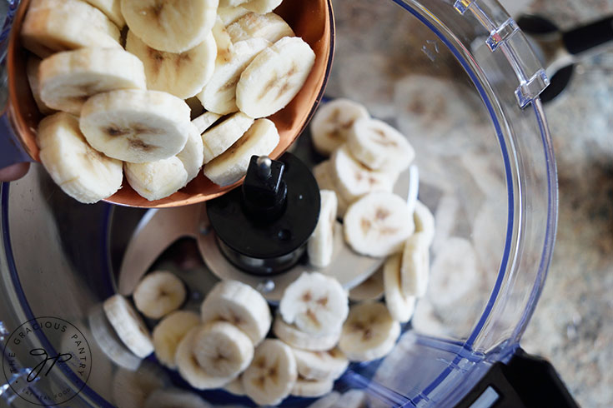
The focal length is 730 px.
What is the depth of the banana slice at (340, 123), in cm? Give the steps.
Endpoints: (315, 148), (360, 103)
Physical size ≈ 3.2 cm
Size in the image = sqrt((360 - 315)^2 + (148 - 103)^2) = 64 px
Distance from the camera = focal length * physical size / size in the image = 730 * 3.2 / 64 = 36.5 cm
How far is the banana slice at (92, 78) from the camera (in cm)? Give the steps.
Endpoints: (37, 88), (144, 69)
Physical size ≈ 3.4 cm
Size in the image = sqrt((144 - 37)^2 + (88 - 69)^2) = 109 px
Distance from the camera = focal length * physical size / size in the image = 730 * 3.4 / 109 = 22.8 cm
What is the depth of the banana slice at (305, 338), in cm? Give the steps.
Endpoints: (273, 325), (336, 344)
Physical size ≈ 3.0 cm
Size in the image = sqrt((336 - 273)^2 + (344 - 325)^2) = 66 px
Distance from the camera = focal length * physical size / size in the image = 730 * 3.0 / 66 = 33.2 cm
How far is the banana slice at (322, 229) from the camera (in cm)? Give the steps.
Endpoints: (326, 189), (318, 268)
Physical size ≈ 3.6 cm
Size in the image = sqrt((326 - 318)^2 + (268 - 189)^2) = 79 px
Distance from the camera = focal length * physical size / size in the image = 730 * 3.6 / 79 = 33.3 cm
